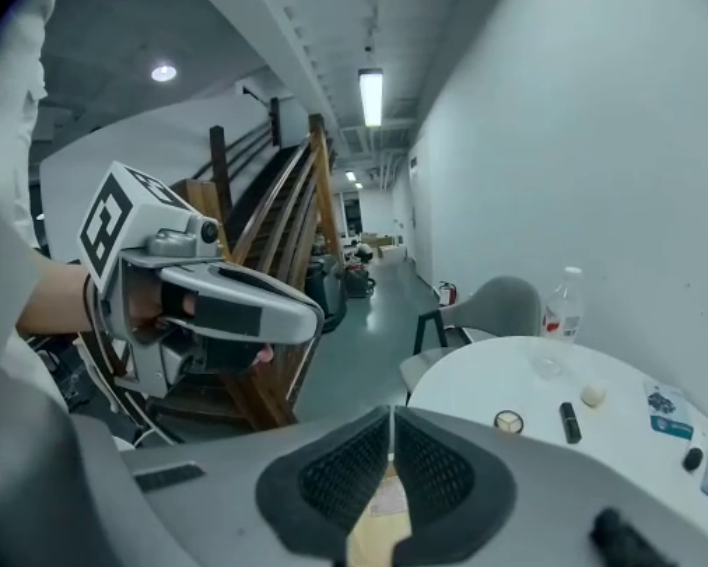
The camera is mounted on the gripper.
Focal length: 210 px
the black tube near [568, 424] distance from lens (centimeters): 18
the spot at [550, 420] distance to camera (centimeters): 22
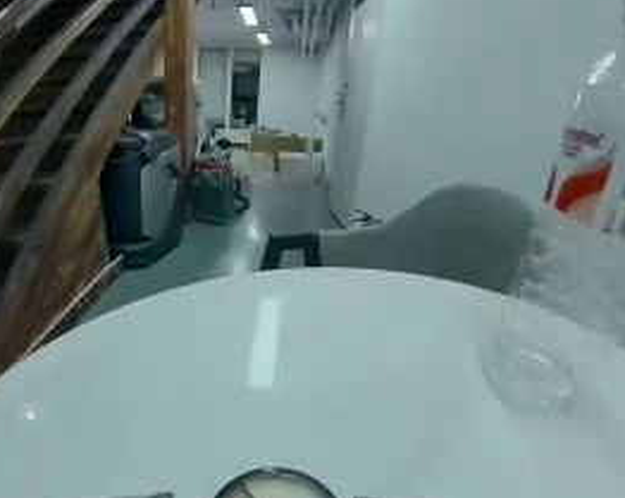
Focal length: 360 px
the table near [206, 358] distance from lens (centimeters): 20
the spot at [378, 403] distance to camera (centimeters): 18
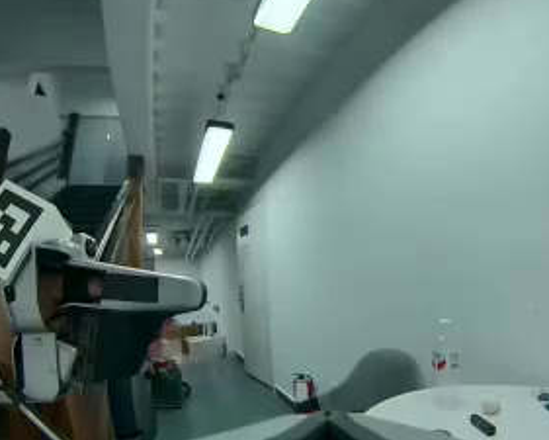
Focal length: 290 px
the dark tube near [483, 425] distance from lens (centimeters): 42
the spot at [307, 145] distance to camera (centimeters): 222
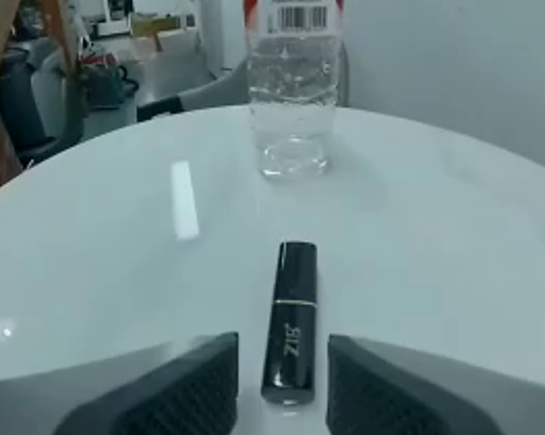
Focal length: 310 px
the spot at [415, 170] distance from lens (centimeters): 25
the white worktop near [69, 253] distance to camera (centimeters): 19
